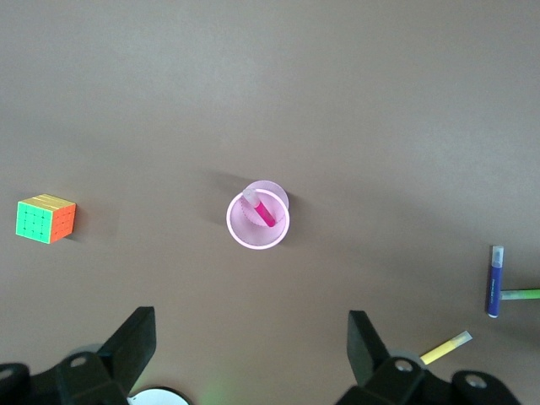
In camera coordinates, the spot at <412, 94> has a depth of 500 mm.
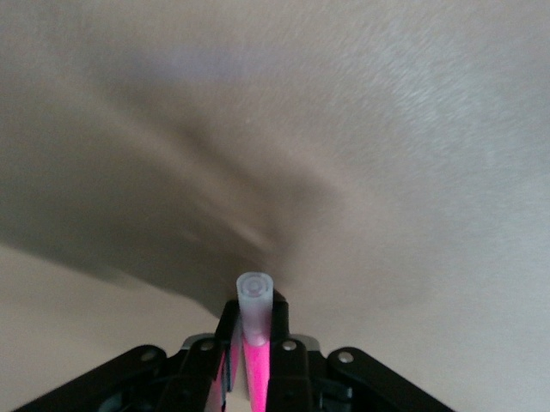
In camera coordinates, the spot at <491, 384> has a depth of 207 mm.
